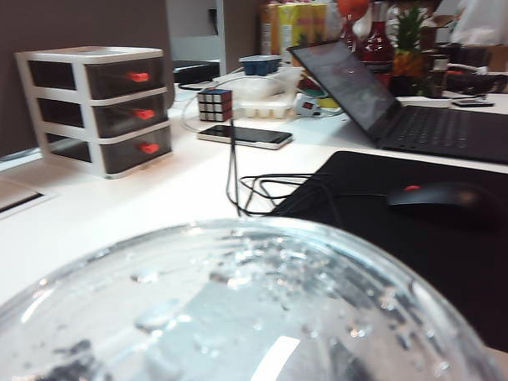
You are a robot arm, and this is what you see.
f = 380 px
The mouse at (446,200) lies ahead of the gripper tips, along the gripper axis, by 10.7 in.
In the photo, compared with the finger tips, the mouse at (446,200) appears higher.
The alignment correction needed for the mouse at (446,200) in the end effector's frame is 8.1 in to the right and 4.1 in down.
